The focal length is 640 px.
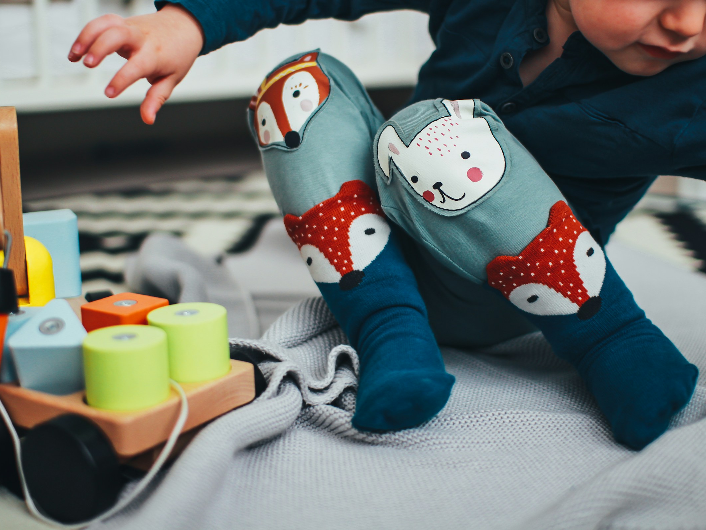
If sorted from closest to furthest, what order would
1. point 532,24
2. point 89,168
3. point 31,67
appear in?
point 532,24
point 31,67
point 89,168

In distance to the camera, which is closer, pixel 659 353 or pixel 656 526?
pixel 656 526

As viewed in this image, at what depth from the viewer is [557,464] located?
47cm

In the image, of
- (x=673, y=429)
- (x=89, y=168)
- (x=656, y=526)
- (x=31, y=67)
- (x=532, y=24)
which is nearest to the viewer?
(x=656, y=526)

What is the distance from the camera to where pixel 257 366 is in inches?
20.2

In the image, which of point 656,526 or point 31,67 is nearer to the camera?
point 656,526

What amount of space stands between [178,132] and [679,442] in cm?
200

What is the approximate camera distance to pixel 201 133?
7.41ft

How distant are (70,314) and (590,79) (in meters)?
0.46

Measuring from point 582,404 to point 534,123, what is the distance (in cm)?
25

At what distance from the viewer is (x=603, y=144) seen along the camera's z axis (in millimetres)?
542

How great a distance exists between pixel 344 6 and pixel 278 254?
435mm

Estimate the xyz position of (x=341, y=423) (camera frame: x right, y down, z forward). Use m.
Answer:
(-0.01, 0.13, 0.50)

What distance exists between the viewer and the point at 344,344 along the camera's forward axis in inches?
24.0

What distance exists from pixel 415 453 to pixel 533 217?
207 mm

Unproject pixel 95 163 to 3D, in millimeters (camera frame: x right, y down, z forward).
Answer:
(-772, -303, 1916)

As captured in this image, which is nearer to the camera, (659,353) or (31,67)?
(659,353)

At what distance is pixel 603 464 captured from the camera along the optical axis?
1.53 feet

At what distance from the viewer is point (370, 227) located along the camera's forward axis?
566 mm

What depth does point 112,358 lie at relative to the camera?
396 millimetres

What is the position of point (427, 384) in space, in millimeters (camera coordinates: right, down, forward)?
(54, 86, 462)

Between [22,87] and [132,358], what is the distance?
48.6 inches

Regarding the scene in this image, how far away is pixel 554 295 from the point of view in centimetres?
51
